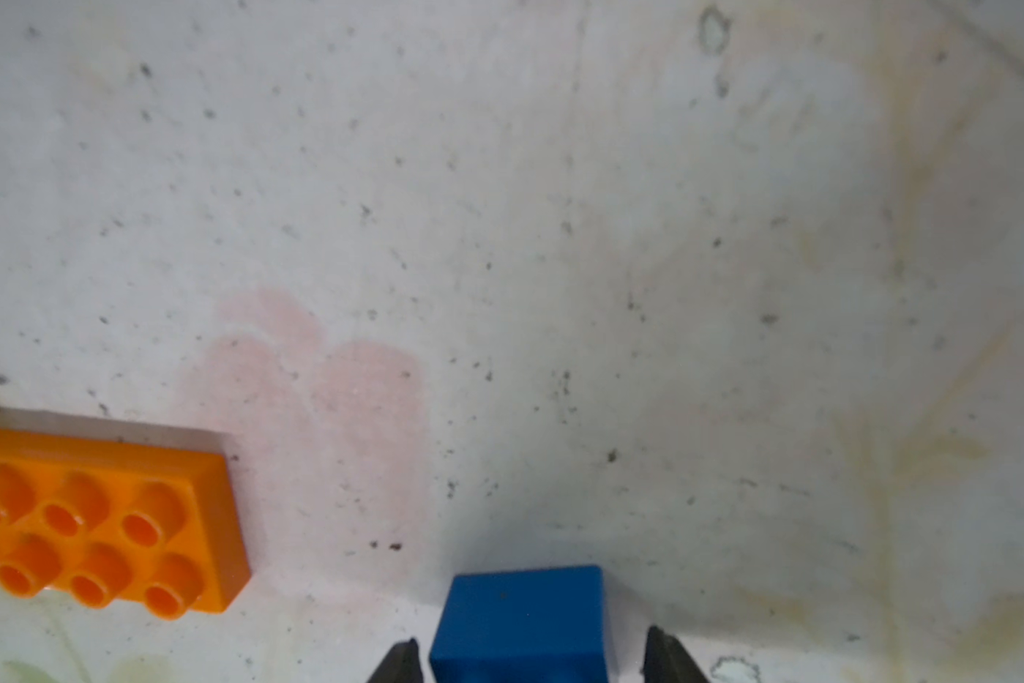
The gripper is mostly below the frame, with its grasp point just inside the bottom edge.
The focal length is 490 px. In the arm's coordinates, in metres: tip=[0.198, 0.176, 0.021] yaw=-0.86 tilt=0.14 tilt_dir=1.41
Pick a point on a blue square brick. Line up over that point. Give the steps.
Blue square brick: pixel (525, 673)
Spot straight below the gripper: (532, 668)
Offset right in the image ~ 0.000 m
Offset up in the image ~ 0.009 m
Image right, in the arm's axes = (cos(yaw), sin(yaw)) = (cos(-0.86), sin(-0.86)) = (0.652, -0.758)
Image up, in the arm's axes = (-sin(yaw), cos(yaw)) = (0.758, 0.652)
Move = offset right * image right + offset up * image up = 0.000 * (0.652, -0.758) + 0.009 * (0.758, 0.652) = (0.007, 0.006) m
New position = tip + move = (0.198, 0.176) + (0.007, 0.006) = (0.205, 0.182) m
Distance to move = sqrt(0.007**2 + 0.006**2) = 0.009 m
Already lined up (within 0.02 m)? 0.009 < 0.02, so yes
